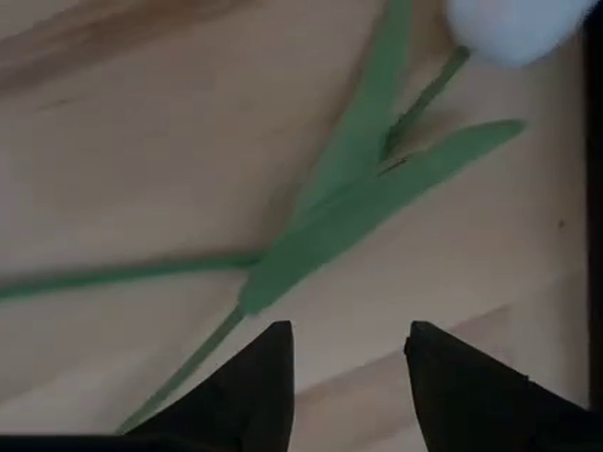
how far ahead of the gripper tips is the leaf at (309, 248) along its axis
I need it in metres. 0.056 metres
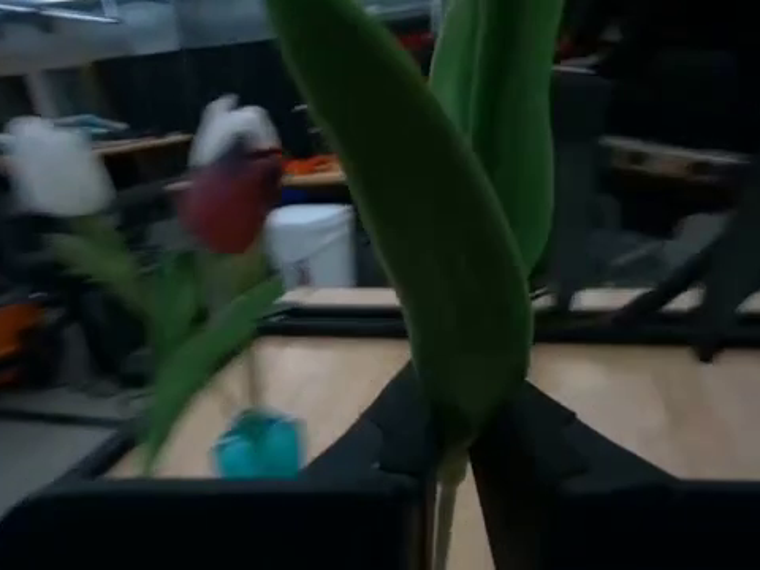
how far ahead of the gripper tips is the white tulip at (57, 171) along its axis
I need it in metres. 0.150 metres
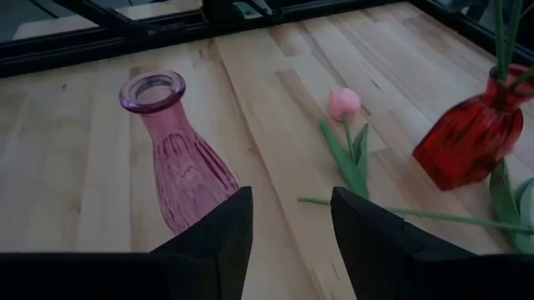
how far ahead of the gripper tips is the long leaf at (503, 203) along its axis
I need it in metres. 0.110 metres
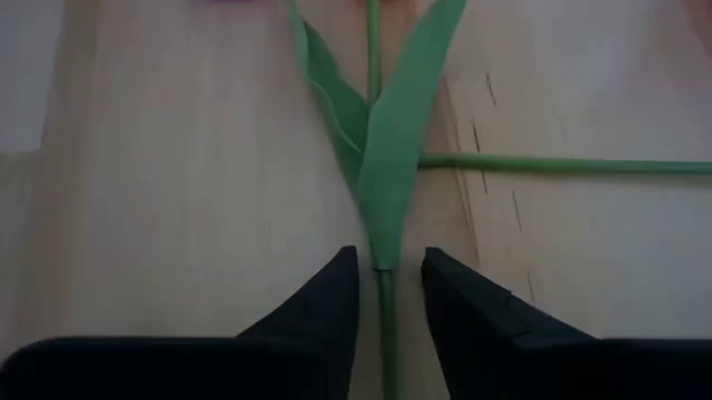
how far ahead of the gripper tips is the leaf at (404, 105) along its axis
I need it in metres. 0.033 metres
